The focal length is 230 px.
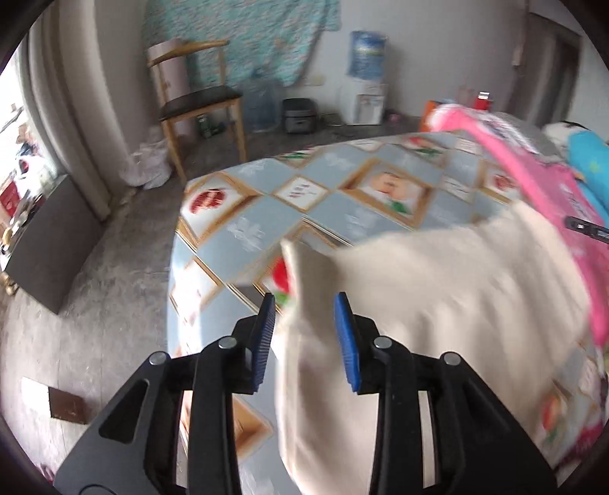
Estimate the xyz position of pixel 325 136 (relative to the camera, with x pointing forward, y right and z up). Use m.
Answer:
(1.453, 0.134, 0.709)

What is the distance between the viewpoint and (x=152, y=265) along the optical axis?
2.638ft

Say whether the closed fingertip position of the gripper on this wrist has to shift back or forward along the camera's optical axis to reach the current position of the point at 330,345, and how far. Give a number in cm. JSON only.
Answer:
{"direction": "forward", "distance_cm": 5.1}

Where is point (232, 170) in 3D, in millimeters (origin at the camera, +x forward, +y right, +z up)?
(390, -130, 129)

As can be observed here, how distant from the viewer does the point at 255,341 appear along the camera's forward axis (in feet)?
0.26

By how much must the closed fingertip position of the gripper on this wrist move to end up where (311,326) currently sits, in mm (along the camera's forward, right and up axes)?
(57, 5, -35)

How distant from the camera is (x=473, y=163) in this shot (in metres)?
0.42

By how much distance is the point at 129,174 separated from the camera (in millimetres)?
1018

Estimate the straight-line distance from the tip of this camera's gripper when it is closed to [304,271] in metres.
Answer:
0.09

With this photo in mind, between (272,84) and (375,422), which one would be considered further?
(272,84)

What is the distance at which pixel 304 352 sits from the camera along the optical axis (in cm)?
17.4

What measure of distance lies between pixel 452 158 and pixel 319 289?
458 mm

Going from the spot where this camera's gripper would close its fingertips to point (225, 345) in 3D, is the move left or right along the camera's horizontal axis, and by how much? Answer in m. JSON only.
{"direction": "left", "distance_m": 0.028}

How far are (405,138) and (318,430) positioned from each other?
563mm

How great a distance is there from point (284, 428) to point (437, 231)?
0.26 meters

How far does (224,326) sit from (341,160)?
1.089 feet

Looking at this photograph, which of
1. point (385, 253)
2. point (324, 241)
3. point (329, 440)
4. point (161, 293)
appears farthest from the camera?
point (161, 293)

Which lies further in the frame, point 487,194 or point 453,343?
point 487,194

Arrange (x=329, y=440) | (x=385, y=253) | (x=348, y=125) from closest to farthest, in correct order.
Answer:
1. (x=329, y=440)
2. (x=385, y=253)
3. (x=348, y=125)

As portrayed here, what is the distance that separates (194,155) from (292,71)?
2.959 feet

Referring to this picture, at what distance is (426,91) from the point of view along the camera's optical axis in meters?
1.58

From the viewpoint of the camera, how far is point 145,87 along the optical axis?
99.6 cm

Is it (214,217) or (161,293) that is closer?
(214,217)

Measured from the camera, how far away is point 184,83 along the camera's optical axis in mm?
1120

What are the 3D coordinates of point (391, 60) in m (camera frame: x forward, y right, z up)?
(1.348, 0.686, 1.448)

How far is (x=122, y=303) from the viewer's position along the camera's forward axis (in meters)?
0.69

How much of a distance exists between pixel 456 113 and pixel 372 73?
1071mm
